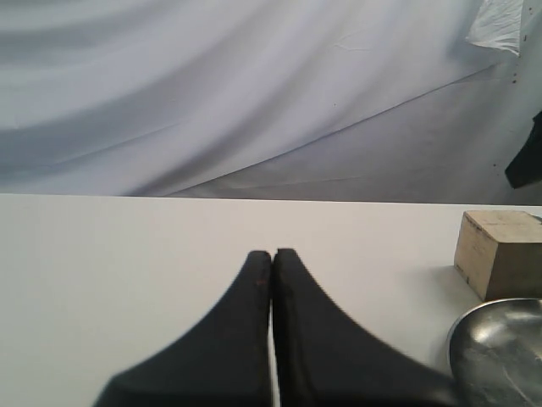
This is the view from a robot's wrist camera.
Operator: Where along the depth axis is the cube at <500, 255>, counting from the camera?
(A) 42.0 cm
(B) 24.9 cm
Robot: A
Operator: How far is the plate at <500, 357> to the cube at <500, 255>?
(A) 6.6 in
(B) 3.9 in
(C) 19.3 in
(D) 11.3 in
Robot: B
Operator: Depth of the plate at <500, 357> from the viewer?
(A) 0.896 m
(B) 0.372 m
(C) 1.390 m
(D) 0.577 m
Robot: B
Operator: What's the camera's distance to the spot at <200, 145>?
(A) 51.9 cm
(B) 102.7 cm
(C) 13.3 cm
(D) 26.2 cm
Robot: B
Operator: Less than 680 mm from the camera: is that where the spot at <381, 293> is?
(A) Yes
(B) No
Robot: A
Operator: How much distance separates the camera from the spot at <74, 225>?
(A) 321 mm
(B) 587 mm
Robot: B
